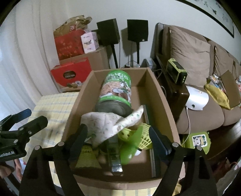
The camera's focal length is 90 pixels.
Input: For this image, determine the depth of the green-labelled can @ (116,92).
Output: 222 millimetres
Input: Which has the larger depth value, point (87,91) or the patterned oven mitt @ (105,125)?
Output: point (87,91)
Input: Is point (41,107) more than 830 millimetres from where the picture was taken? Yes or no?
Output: no
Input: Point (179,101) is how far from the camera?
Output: 378 millimetres
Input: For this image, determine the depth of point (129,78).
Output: 306 millimetres
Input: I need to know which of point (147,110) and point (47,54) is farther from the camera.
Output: point (47,54)
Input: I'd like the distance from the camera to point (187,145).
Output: 434 millimetres
